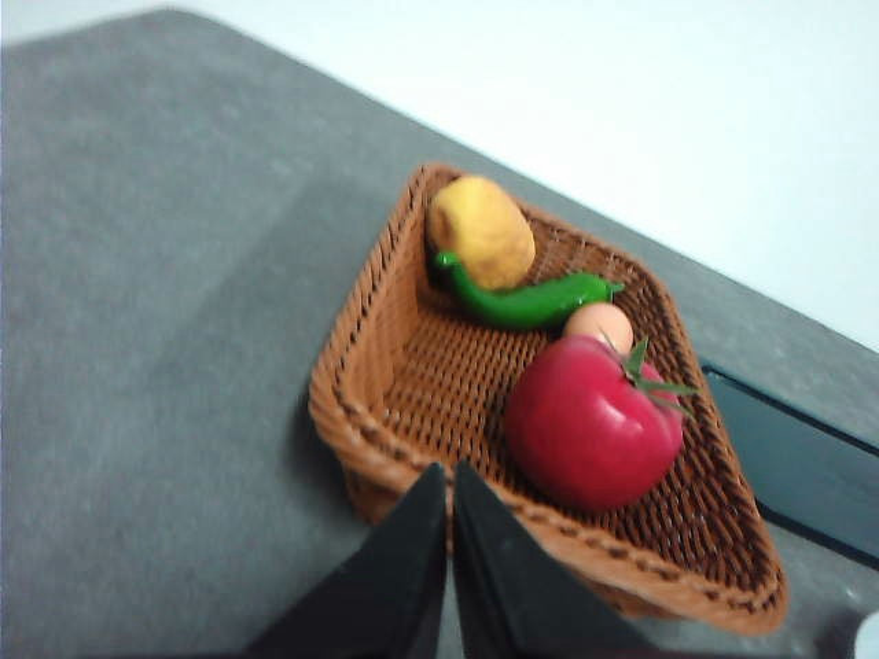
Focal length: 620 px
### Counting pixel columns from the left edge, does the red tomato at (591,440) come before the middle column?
No.

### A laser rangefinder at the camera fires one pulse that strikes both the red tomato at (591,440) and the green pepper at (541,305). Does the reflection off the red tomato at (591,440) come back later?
No.

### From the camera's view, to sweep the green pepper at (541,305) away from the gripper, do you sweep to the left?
No.

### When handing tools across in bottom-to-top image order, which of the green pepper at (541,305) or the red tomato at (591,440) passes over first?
The red tomato.

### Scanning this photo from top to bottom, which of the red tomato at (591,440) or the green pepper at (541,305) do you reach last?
The red tomato.

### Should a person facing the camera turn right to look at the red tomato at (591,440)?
No.

